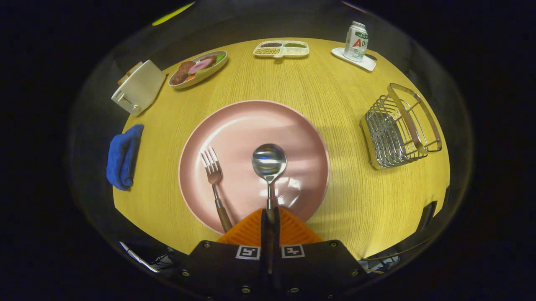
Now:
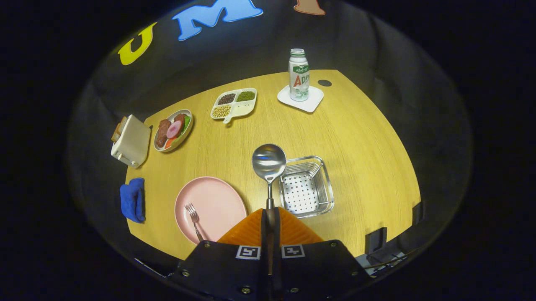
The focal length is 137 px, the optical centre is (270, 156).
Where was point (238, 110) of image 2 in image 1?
[288, 52]
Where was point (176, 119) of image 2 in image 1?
[204, 59]
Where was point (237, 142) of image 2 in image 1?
[293, 77]
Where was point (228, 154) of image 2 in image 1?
[282, 87]
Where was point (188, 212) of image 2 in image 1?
[204, 164]
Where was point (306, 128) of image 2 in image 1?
[369, 82]
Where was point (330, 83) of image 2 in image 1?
[376, 59]
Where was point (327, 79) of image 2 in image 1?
[373, 55]
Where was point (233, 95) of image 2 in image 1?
[280, 44]
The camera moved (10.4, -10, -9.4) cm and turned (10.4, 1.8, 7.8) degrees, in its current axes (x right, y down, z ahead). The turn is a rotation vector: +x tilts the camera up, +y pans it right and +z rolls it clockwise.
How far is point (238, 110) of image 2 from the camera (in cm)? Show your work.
Same point in image 1: (288, 52)
Lens distortion: too large to triangulate
Estimated depth ≈ 41.1 cm
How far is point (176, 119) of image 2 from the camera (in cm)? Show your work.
Same point in image 1: (204, 59)
Lens distortion: too large to triangulate
Estimated depth ≈ 43.2 cm
